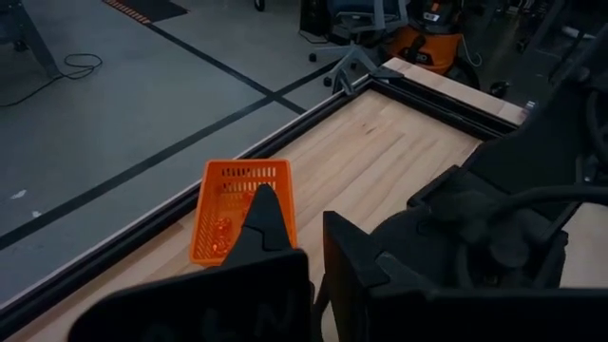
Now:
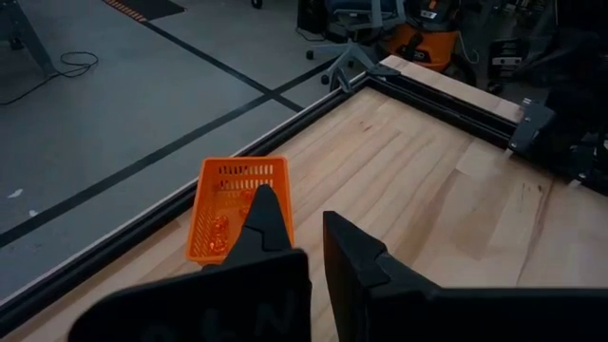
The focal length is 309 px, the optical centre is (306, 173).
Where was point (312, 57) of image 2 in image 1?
[314, 59]
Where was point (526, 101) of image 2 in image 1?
[530, 104]
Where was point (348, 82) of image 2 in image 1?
[350, 84]
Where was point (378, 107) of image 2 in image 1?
[381, 110]
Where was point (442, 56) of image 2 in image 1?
[444, 59]
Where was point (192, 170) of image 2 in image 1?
[195, 172]
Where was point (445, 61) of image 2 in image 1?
[447, 63]
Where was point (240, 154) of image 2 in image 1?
[243, 156]
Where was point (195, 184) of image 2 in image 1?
[198, 186]
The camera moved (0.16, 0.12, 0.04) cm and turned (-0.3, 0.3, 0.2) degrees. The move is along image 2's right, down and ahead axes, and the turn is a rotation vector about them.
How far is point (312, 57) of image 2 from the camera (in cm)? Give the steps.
Match in image 1: (314, 59)
Lens distortion: small
With the camera's turn undone = (314, 59) rotated by (0.3, -0.3, -0.2) degrees = (312, 57)
Shift in x = 312 - 312 = 0 px, too small to triangulate
Estimated depth ~ 269.2 cm
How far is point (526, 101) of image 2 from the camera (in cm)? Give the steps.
Match in image 1: (530, 104)
Lens distortion: small
With the camera's turn undone = (530, 104) rotated by (0.3, -0.3, -0.2) degrees = (528, 102)
Shift in x = 528 - 526 = 2 px, too small to triangulate
Estimated depth ~ 66.5 cm
